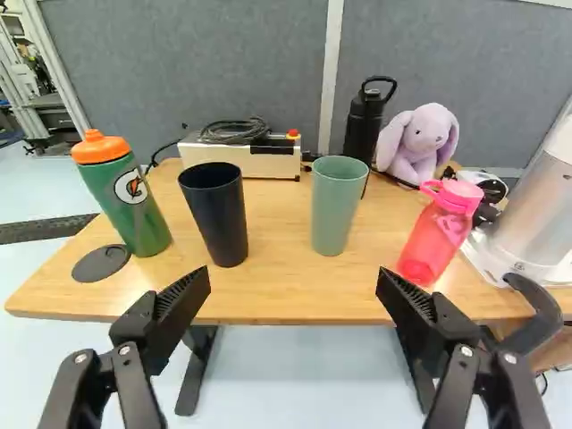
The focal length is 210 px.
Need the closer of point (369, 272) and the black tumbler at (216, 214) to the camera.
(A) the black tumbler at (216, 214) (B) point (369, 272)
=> (A) the black tumbler at (216, 214)
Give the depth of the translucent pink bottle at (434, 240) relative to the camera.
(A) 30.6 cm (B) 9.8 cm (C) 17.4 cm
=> (A) 30.6 cm
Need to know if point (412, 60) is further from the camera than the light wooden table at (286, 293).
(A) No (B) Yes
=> (B) Yes
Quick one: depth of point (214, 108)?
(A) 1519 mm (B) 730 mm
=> (B) 730 mm
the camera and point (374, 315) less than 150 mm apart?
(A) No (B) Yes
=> (A) No
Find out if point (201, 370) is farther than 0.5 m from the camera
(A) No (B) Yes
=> (B) Yes
